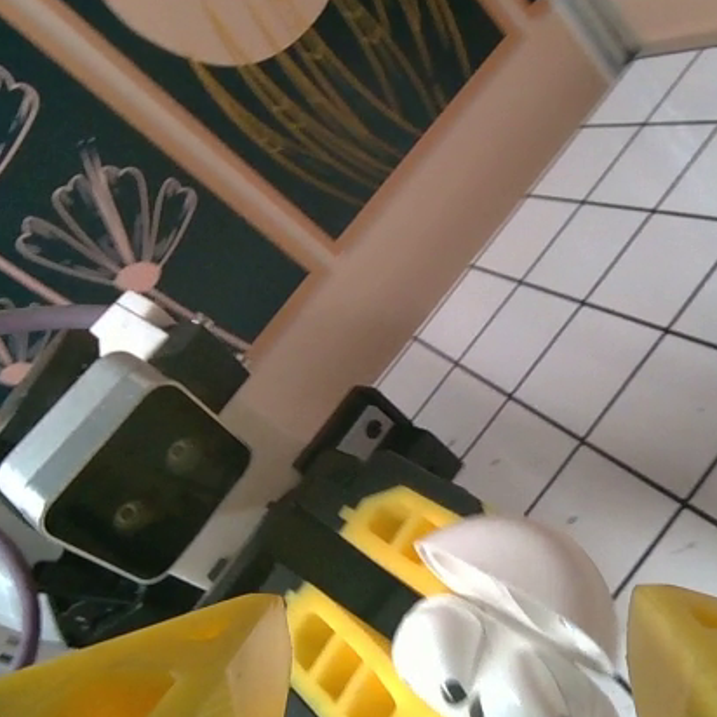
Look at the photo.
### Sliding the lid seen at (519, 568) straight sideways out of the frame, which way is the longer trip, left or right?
left

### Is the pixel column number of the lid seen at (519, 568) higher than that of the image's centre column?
yes

